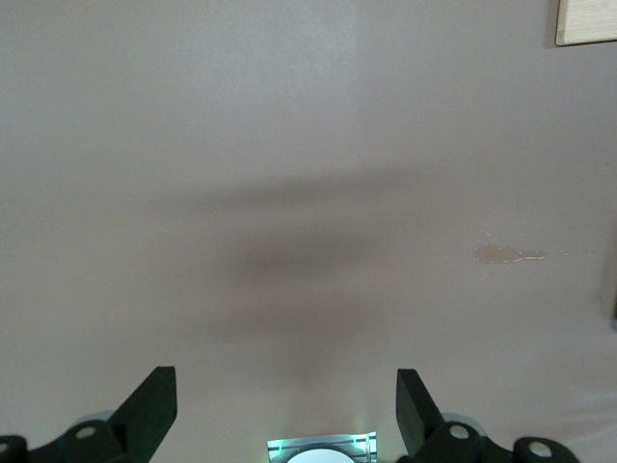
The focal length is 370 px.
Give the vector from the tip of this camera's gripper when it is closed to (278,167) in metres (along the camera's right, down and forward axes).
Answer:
(-0.034, -0.154, 0.337)

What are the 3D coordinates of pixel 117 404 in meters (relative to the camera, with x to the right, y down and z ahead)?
(-0.321, 0.279, 0.611)

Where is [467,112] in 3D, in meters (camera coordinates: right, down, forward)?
(0.204, -0.162, 0.488)

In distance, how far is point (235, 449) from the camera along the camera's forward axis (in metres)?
0.660

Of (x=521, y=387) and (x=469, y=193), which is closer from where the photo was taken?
(x=469, y=193)

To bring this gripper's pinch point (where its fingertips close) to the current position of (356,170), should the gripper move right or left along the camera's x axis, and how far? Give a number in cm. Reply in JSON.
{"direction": "right", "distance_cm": 7.1}

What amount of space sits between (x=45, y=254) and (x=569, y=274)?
2.553 ft

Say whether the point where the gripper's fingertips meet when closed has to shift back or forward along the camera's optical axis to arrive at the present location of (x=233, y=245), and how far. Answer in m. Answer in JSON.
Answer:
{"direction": "forward", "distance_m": 0.370}

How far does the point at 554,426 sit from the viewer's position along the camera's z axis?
0.670 m

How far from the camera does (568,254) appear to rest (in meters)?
0.561

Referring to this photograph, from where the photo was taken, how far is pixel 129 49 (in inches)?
17.60

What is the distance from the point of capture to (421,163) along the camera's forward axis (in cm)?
50.7

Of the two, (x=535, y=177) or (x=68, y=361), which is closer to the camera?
(x=535, y=177)

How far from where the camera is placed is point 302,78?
466 mm

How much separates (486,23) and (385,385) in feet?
1.797

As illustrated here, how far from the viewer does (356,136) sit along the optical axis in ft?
1.615

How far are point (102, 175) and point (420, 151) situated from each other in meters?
0.427

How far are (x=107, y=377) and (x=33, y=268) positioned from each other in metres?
0.205

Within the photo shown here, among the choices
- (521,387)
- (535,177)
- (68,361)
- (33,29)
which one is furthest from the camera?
(521,387)

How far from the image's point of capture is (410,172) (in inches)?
20.11

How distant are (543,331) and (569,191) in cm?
23.2

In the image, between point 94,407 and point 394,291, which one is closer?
point 394,291

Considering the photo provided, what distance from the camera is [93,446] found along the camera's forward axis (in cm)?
9.8

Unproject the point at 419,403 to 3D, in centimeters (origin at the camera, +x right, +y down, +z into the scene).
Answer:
(3.5, 5.5, 12.1)

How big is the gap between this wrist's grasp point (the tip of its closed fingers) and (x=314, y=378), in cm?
48.4

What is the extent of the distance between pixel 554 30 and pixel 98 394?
0.842 metres

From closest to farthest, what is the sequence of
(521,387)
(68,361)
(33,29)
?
(33,29), (68,361), (521,387)
